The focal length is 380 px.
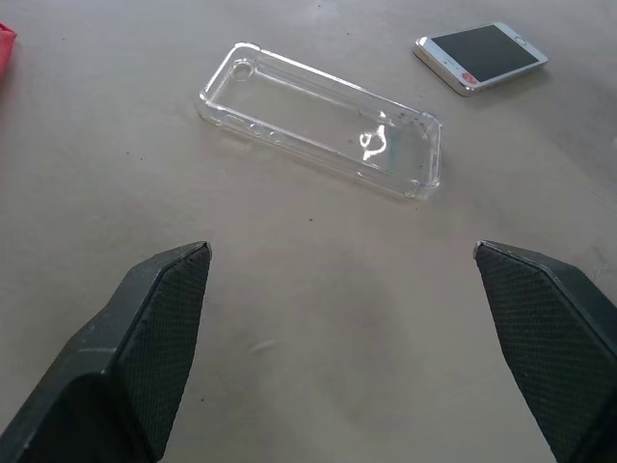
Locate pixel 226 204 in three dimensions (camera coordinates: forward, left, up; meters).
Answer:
(0.163, 0.036, 0.012)

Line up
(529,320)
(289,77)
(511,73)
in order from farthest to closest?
(511,73) > (289,77) > (529,320)

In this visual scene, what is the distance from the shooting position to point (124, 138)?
0.170 m

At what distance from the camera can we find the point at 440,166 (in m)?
0.210

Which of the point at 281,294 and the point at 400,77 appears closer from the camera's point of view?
the point at 281,294

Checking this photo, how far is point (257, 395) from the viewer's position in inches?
4.72

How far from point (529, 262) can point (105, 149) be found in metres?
0.166

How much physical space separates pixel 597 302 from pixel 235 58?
8.42 inches

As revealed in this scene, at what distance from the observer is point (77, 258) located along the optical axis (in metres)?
0.133

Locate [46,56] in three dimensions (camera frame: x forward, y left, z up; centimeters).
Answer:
(18.7, 13.2, 8.9)

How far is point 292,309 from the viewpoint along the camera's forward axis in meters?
0.142

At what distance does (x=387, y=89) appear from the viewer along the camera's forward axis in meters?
0.239

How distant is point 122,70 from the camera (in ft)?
0.636

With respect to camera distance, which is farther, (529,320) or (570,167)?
(570,167)

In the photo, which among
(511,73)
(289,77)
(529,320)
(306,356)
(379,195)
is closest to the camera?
(529,320)

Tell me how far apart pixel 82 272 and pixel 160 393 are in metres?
0.083

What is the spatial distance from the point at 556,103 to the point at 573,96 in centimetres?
2.5

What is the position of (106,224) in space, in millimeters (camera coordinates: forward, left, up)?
(144, 77, 3)

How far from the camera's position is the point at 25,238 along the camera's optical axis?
0.132 metres

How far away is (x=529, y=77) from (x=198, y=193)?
27.6 centimetres

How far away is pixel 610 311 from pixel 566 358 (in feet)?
0.035

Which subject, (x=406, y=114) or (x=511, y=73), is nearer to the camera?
(x=406, y=114)

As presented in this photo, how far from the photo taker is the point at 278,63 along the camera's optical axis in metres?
0.227
